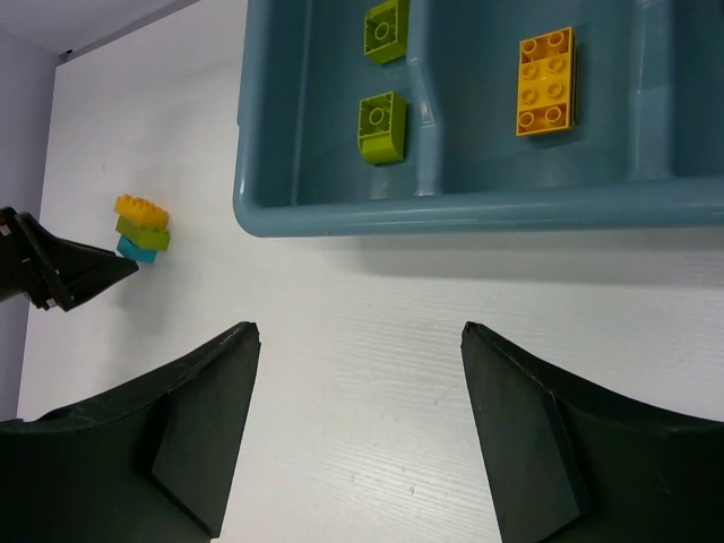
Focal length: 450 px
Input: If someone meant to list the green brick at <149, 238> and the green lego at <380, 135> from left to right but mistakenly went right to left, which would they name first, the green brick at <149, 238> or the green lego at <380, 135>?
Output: The green lego.
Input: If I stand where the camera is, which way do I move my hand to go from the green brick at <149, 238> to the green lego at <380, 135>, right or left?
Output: Right.
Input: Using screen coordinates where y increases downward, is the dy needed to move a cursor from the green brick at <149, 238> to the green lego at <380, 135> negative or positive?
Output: Negative.
